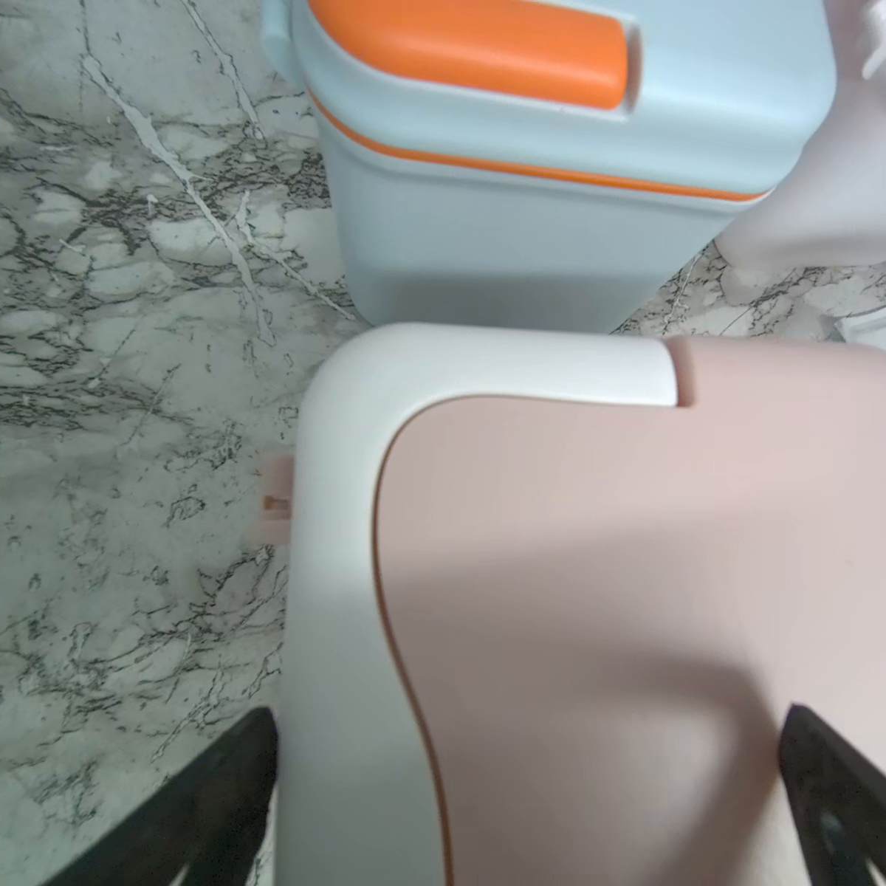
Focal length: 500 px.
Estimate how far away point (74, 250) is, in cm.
21.0
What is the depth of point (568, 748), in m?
0.087
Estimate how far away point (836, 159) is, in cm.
23.5
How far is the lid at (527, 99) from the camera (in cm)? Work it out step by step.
Physical span ≈ 13.4 cm
Edges: (315, 99), (830, 99)
Span in the image = 830 − 315 = 515 px
Depth = focal length × physical span ÷ span in the image = 500 × 13.4 ÷ 515 = 13.0 cm
